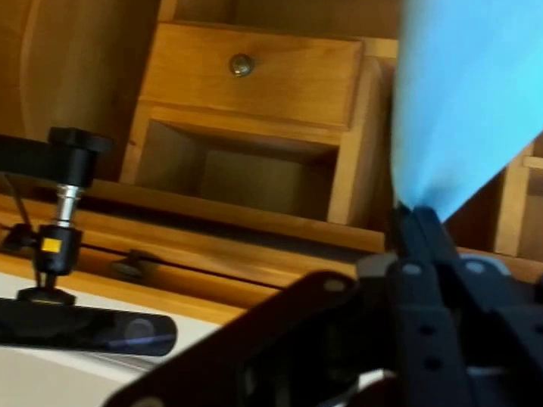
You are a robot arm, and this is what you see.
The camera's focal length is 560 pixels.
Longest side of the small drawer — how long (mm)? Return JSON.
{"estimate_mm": 200}
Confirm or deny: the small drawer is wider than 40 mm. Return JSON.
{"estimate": true}
